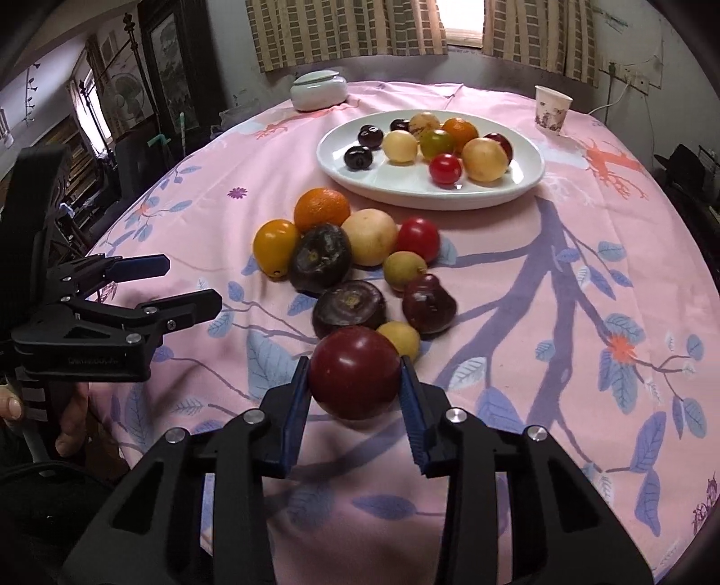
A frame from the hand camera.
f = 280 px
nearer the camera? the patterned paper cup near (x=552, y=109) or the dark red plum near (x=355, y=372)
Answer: The dark red plum
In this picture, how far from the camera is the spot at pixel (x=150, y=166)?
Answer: 142.7 cm
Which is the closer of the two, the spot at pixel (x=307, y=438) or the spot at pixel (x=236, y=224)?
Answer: The spot at pixel (x=307, y=438)
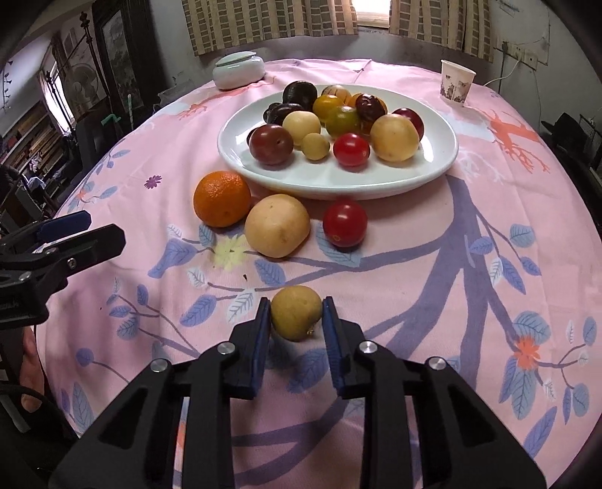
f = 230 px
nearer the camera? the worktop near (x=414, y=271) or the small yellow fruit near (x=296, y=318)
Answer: The small yellow fruit
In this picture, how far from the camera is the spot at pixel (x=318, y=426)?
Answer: 9.2 cm
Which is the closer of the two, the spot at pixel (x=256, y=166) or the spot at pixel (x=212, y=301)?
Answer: The spot at pixel (x=212, y=301)
